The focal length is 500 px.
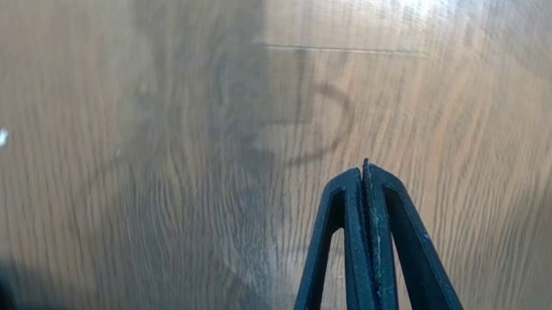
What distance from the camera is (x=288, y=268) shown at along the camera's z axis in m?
0.462

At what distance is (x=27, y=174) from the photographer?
449 millimetres

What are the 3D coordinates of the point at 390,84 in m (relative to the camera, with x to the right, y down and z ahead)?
(0.092, -0.056, 0.399)

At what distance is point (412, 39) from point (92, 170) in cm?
28.7

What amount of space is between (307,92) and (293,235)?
131mm

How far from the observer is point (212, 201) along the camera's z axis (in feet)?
1.453

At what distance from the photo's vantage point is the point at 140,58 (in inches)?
16.06

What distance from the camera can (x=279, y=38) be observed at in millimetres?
394

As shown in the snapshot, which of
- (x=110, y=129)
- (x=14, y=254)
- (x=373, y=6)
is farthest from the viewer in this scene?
(x=14, y=254)

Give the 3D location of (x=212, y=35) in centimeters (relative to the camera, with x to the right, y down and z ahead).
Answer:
(-4.8, -9.1, 39.8)

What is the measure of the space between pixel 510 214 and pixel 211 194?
268 mm

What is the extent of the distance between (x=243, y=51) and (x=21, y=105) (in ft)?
0.617

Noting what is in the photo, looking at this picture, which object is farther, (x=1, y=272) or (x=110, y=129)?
(x=1, y=272)

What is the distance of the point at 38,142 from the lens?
43.8 centimetres

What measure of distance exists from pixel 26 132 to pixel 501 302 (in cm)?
45.8

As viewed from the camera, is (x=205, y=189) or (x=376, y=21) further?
(x=205, y=189)

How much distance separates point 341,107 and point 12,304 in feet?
1.228

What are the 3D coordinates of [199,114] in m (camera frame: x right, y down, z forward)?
(-0.062, -0.033, 0.419)

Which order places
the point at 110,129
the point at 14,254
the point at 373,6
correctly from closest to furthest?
the point at 373,6
the point at 110,129
the point at 14,254

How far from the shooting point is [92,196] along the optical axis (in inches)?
17.75

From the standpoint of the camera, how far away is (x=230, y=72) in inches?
15.98

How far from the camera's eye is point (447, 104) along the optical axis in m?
0.400

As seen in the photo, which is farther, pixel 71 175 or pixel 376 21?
pixel 71 175
